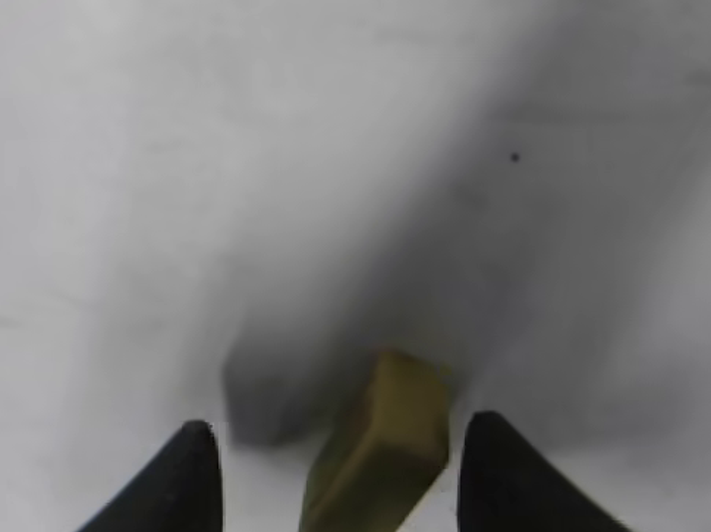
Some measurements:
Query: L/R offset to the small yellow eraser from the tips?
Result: Right by 0.6 centimetres.
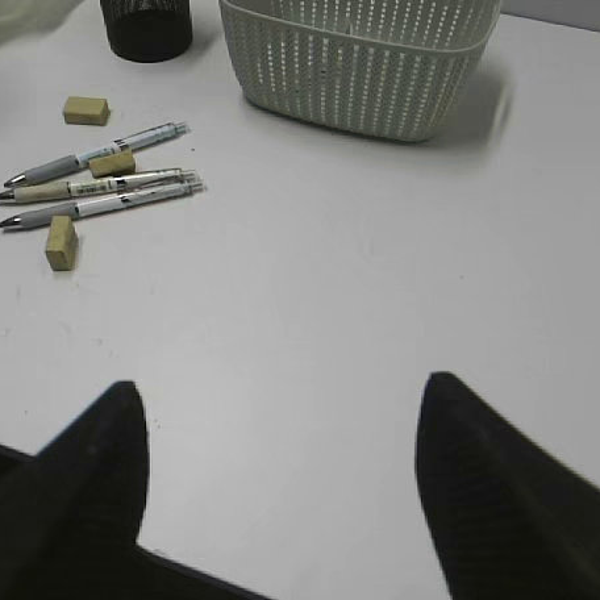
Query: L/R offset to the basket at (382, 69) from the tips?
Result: Right by 7.5 centimetres.
